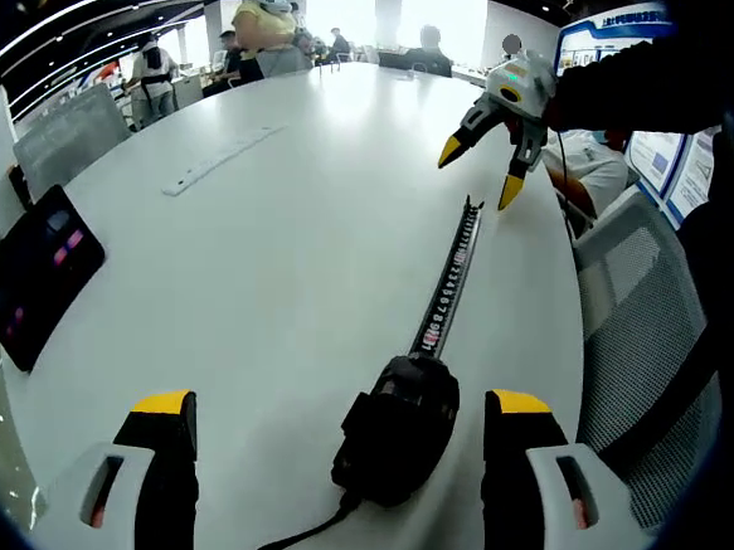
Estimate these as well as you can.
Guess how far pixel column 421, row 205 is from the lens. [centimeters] About 33.3cm from the camera.
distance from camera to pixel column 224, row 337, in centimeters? Estimated at 19.6cm.
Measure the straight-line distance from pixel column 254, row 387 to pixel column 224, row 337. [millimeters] Close to 52mm.
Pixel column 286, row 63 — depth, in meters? I'd estimate 1.071m.
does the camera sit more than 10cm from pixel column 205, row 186 Yes.
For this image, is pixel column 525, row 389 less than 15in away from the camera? Yes.
